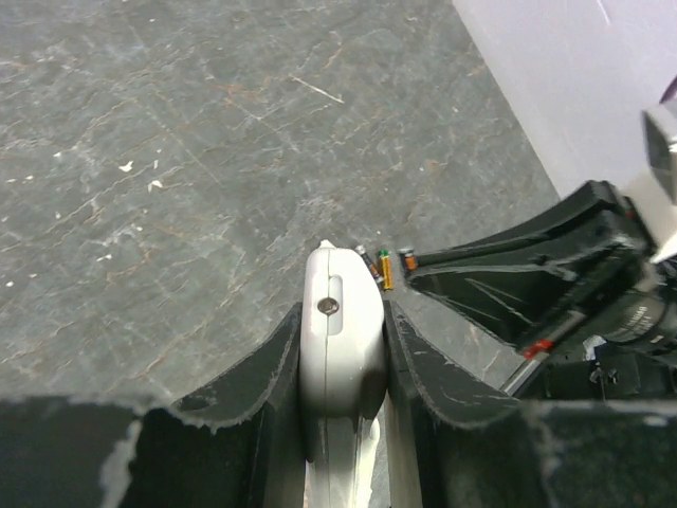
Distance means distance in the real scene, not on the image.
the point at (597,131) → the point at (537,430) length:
78 cm
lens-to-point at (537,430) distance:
3 cm
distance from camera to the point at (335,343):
10 cm
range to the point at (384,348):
11 cm
